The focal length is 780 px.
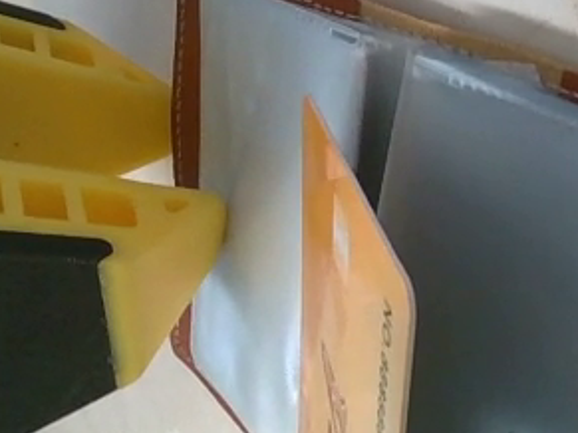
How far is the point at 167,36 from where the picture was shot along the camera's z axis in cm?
20.6

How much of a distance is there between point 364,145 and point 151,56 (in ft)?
0.335

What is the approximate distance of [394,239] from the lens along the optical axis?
126 millimetres

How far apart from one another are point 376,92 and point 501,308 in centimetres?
4.1

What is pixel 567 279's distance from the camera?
0.319 feet

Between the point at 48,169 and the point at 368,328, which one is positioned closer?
the point at 368,328

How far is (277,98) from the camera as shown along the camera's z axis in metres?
0.147

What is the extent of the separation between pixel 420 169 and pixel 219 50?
0.063 metres

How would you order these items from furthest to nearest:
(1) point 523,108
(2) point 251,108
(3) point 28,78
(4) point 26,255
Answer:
1. (3) point 28,78
2. (2) point 251,108
3. (4) point 26,255
4. (1) point 523,108

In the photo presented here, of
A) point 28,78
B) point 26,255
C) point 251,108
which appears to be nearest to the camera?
point 26,255

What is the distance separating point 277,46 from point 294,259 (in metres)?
0.039

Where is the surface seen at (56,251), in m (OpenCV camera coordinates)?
(-0.038, 0.006, 0.135)

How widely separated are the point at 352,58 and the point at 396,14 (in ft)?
0.039

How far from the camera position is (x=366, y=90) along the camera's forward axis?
0.127m

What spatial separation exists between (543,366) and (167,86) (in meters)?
0.124

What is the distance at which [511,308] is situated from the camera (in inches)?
4.18

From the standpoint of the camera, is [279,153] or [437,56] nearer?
[437,56]

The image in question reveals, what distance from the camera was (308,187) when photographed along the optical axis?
0.137m

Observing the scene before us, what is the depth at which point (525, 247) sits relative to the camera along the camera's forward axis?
10.3 cm

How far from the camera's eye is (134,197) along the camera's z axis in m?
0.155

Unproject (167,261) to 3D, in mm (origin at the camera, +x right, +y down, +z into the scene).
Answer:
(-23, 9, 152)

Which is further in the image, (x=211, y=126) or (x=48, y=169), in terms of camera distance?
(x=211, y=126)

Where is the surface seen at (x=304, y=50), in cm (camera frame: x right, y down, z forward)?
(0.3, -2.9, 13.7)
